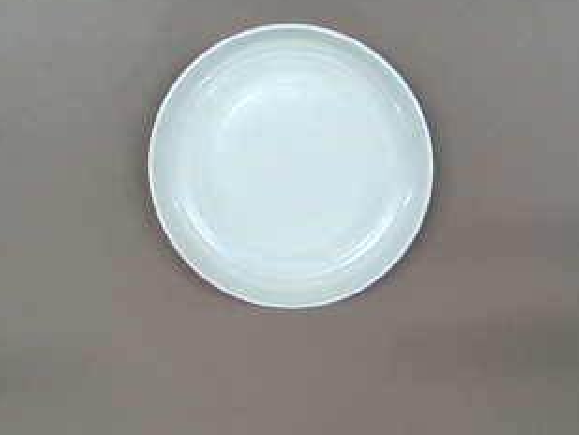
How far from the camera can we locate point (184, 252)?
1.722 ft

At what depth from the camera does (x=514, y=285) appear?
543mm

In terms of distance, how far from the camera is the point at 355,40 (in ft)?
1.601

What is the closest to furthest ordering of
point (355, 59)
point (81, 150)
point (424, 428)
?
point (355, 59)
point (81, 150)
point (424, 428)

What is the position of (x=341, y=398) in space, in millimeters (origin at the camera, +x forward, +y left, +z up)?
(565, -42, -143)

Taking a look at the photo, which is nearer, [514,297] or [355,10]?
[355,10]

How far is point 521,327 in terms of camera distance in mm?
549

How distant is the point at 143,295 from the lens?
554 mm

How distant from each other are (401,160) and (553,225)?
5.03 inches

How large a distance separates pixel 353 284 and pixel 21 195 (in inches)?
9.89

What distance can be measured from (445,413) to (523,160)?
208 mm

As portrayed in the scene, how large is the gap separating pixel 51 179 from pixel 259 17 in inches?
7.48

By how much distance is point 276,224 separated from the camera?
1.758ft

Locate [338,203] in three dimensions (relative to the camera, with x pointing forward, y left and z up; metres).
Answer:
(0.532, -0.036, 0.010)

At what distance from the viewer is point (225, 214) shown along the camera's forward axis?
1.754 ft

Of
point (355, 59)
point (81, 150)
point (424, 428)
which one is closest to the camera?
point (355, 59)

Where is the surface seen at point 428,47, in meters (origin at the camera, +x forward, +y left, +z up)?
(0.512, -0.098, 0.119)

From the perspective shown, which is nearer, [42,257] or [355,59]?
[355,59]

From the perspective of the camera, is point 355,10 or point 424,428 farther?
point 424,428

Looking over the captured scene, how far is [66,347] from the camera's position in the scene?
564mm

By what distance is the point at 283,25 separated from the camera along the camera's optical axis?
19.22 inches

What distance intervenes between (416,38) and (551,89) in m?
0.104

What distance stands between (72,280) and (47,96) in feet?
0.445
